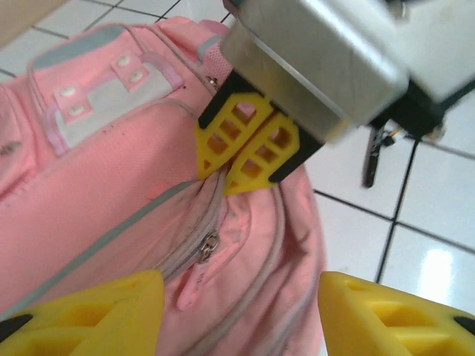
How far off is the bag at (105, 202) from the hand's fingertips, in m? 0.15 meters
how far the grey strip at (102, 241) from gripper fingers
Report lengths in m. 0.13 meters
